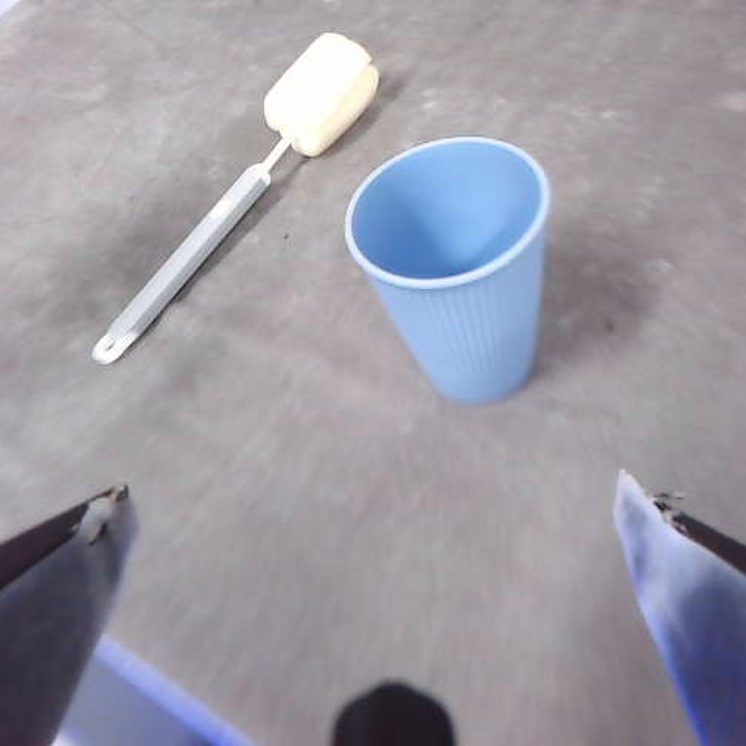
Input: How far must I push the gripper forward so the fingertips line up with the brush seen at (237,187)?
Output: about 36.6 cm
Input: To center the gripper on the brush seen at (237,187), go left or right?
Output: left
